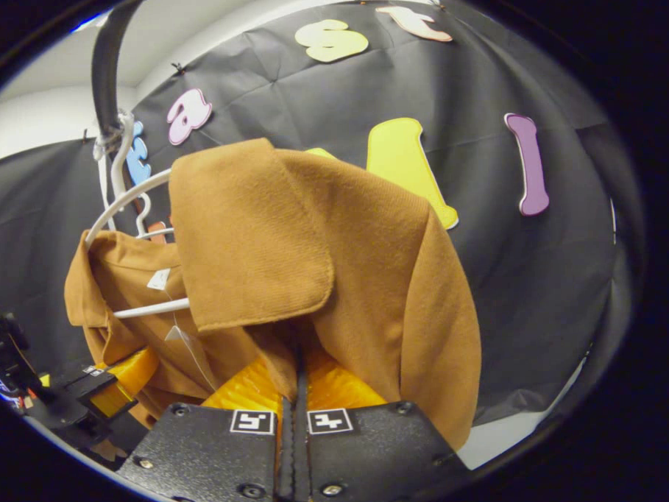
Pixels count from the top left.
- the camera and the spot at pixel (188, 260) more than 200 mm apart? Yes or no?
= No
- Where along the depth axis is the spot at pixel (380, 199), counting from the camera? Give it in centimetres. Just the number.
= 10.0
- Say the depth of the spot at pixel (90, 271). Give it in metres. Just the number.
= 0.121
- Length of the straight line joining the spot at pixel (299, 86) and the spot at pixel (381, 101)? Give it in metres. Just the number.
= 0.238
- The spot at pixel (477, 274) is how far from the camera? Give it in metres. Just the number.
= 0.479
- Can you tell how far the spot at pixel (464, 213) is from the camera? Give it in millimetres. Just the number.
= 455
